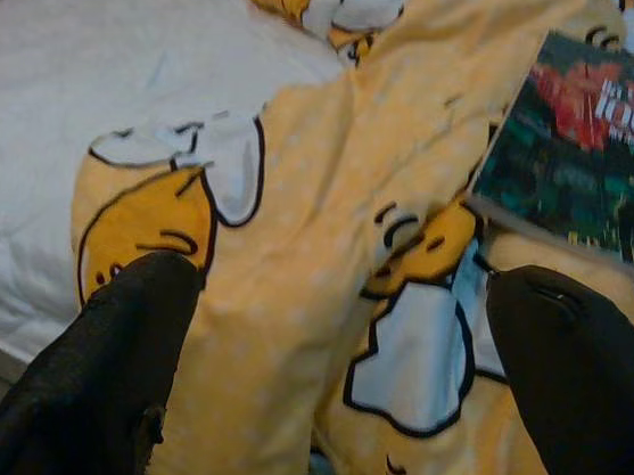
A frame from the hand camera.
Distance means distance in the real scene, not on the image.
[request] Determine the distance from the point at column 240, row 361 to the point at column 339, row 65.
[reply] 416 millimetres
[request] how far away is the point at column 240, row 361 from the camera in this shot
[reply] 285 millimetres
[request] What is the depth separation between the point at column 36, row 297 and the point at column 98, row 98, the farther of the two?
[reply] 188 millimetres
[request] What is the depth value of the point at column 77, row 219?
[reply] 400 millimetres
